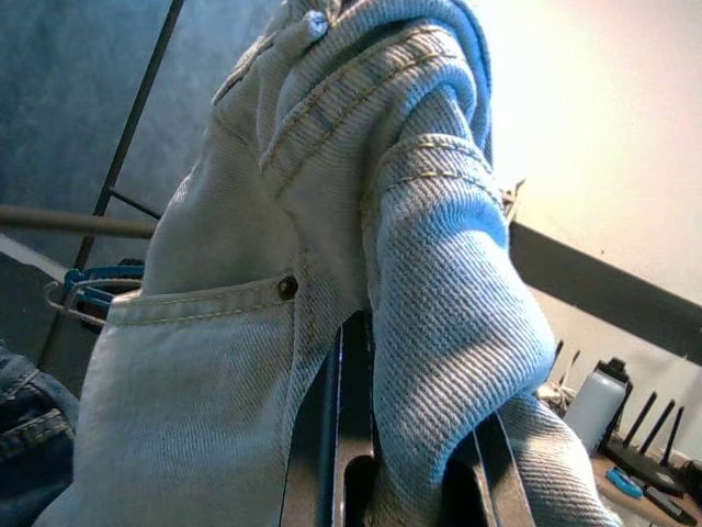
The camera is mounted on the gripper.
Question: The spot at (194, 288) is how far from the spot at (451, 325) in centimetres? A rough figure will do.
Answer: About 10 centimeters, straight-line.

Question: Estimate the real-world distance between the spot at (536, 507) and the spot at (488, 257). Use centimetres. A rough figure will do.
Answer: approx 4 centimeters

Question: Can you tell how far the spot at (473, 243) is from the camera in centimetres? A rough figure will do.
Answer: Roughly 7 centimeters from the viewpoint.

